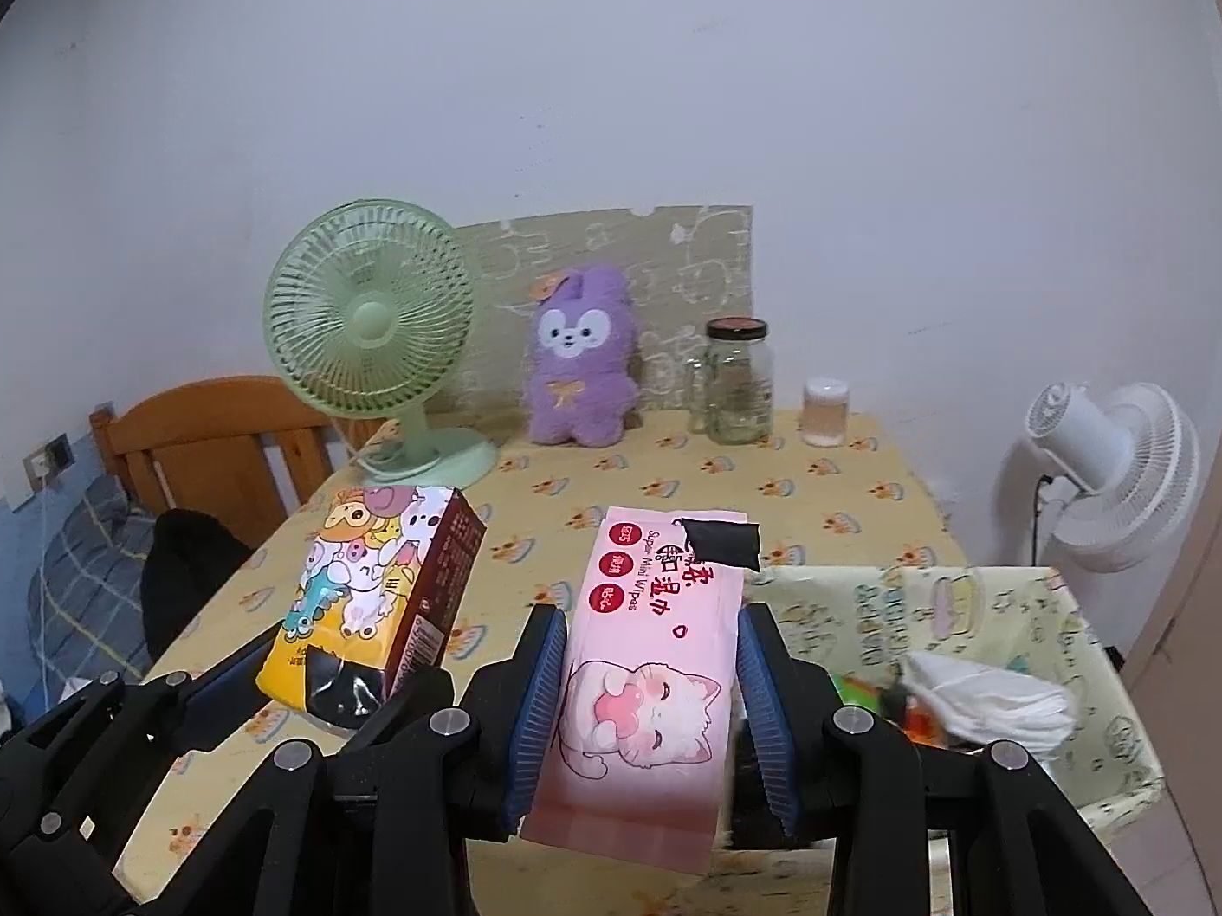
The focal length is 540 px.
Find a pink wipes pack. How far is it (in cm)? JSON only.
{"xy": [632, 782], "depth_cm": 9.7}
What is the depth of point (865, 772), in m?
0.064
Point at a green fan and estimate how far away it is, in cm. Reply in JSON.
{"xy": [367, 301], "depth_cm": 41.1}
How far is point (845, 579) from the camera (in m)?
0.252
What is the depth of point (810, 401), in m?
0.604
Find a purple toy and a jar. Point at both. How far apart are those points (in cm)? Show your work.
Purple toy: pixel (578, 395), depth: about 61.9 cm
Jar: pixel (733, 379), depth: about 59.7 cm
Offset across the image: about 17.9 cm
Depth offset = 61.9 - 59.7 = 2.2 cm
Straight-line distance = sqrt(offset across the image^2 + depth offset^2) = sqrt(17.9^2 + 2.2^2) = 18.0 cm
